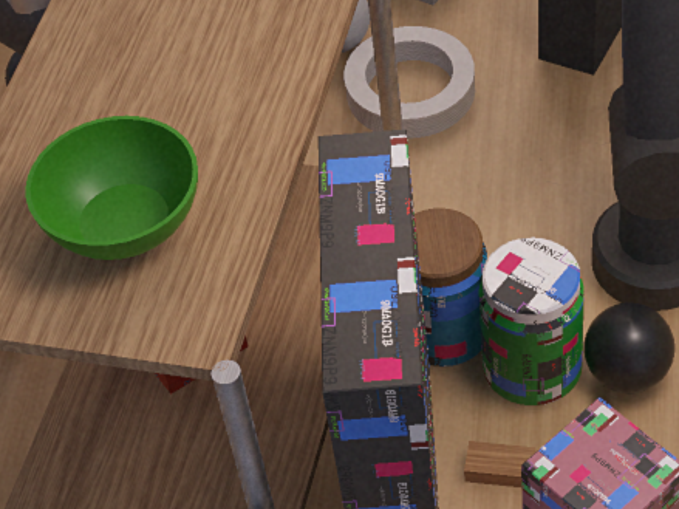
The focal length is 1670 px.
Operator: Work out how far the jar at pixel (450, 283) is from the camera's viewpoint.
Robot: 1.19 m
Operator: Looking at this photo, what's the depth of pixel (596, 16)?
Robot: 1.39 m
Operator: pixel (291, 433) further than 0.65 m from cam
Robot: yes
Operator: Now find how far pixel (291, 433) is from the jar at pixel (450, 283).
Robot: 0.16 m
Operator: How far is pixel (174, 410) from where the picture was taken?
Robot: 1.26 m
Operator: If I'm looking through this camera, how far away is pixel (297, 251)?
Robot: 1.34 m
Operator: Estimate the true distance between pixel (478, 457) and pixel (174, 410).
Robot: 0.23 m
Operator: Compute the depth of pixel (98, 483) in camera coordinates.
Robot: 1.22 m
